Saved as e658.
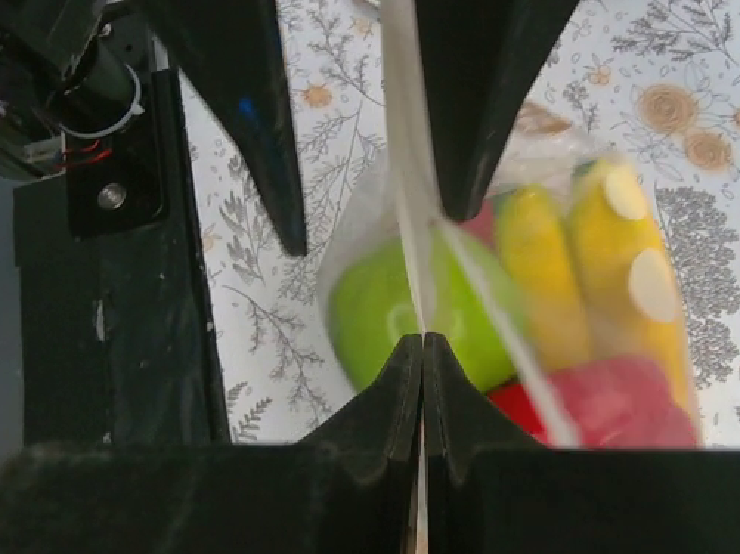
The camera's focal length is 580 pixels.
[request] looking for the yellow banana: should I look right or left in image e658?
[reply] right
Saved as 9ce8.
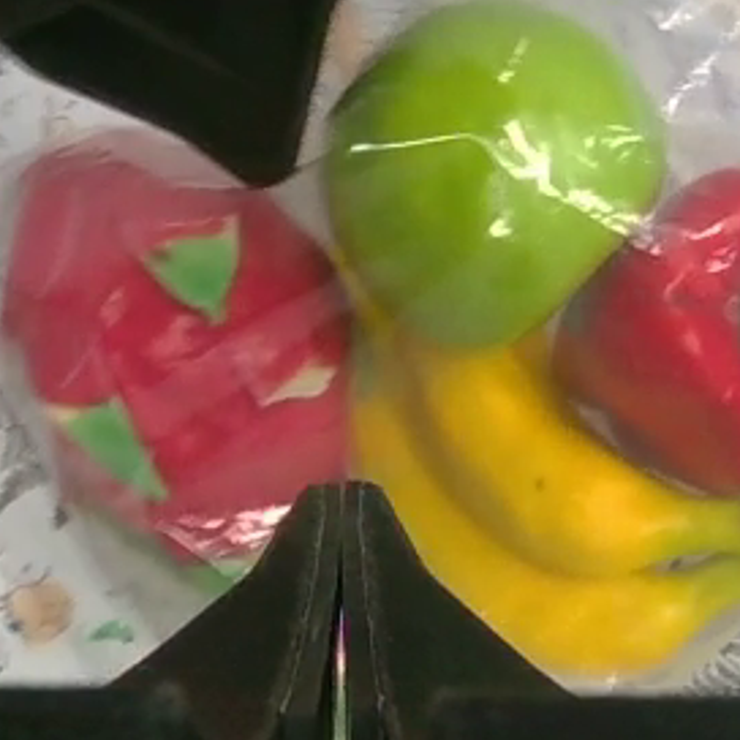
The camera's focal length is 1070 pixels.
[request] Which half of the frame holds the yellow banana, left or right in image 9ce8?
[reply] right
